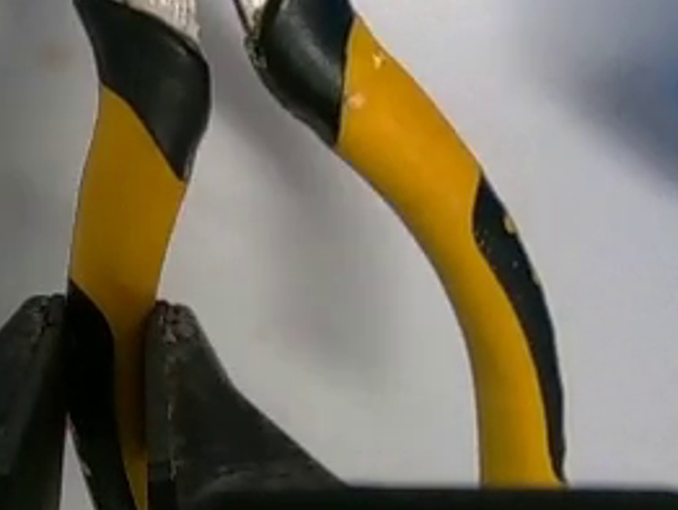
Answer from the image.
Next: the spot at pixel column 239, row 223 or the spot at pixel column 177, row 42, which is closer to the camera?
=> the spot at pixel column 177, row 42
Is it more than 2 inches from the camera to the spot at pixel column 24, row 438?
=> yes
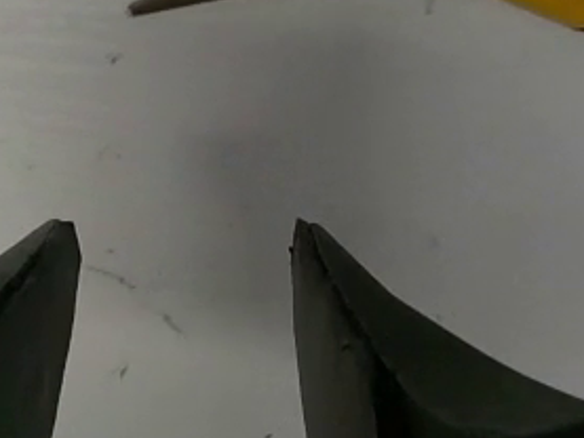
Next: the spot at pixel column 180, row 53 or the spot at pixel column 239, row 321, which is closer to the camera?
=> the spot at pixel column 180, row 53
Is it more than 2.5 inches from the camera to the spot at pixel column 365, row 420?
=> yes
